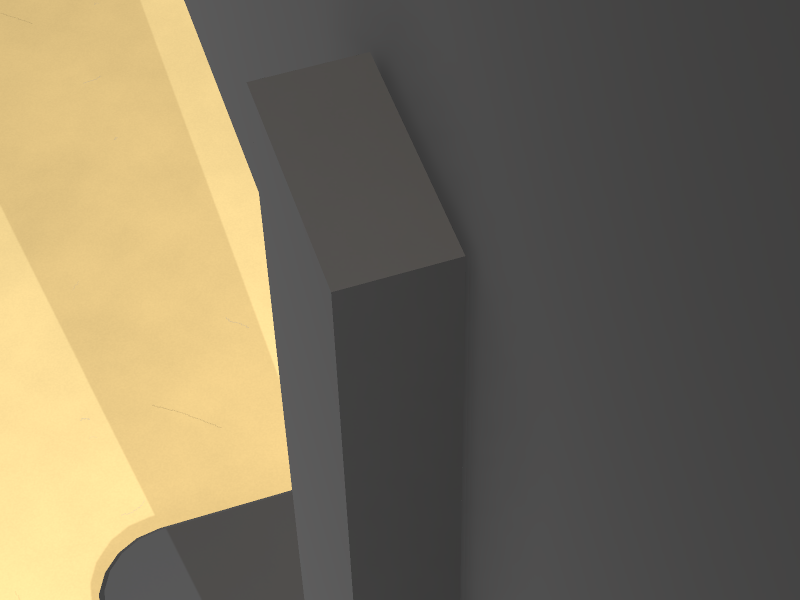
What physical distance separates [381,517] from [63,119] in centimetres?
39.5

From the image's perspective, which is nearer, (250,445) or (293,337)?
(293,337)

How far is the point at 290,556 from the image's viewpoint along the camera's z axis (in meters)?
0.613

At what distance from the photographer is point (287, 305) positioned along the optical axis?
395mm

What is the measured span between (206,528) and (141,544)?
0.021 meters

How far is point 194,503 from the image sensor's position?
25.13 inches

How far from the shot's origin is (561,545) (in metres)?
0.333

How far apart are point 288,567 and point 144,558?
0.153ft

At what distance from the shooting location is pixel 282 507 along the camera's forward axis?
625 millimetres

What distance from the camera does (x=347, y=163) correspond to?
35.3 centimetres

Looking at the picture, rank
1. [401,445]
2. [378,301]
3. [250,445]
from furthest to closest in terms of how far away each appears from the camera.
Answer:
[250,445]
[401,445]
[378,301]

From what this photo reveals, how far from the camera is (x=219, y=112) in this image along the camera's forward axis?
752mm

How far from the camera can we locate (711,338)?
23.1 centimetres

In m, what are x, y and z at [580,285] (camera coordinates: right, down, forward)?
(0.026, -0.002, 0.279)

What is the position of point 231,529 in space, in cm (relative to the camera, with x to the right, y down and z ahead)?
(-5.5, 7.5, 62.0)

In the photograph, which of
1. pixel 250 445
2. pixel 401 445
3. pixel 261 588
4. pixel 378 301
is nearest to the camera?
pixel 378 301

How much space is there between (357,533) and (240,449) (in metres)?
0.258

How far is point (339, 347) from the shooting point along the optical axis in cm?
34.7

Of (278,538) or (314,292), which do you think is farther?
(278,538)

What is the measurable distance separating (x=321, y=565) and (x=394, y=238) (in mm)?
141

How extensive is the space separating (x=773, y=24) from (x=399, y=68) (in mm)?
173

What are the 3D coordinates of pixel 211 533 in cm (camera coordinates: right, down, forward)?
(-6.1, 7.6, 61.9)

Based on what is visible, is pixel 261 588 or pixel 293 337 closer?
pixel 293 337
